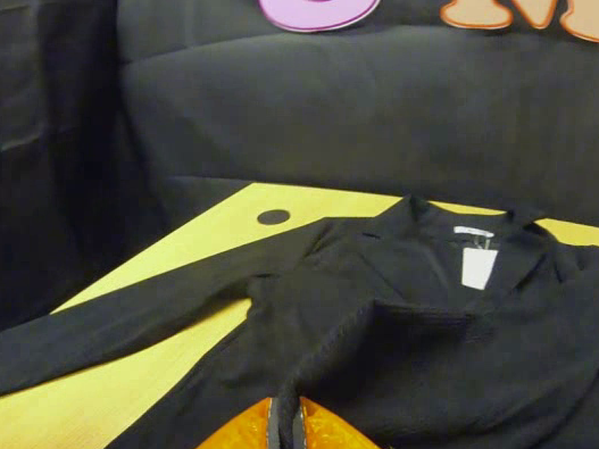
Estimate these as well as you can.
the point at (396, 19) depth estimate: 0.561 meters
spatial distance the point at (84, 133) to the point at (396, 19): 0.824 meters
the point at (572, 273) range from camera: 0.321 meters
distance camera to the point at (304, 217): 0.599 meters
the point at (65, 429) vs the point at (84, 133) nearer: the point at (65, 429)
depth reading for the point at (192, 186): 0.953 meters
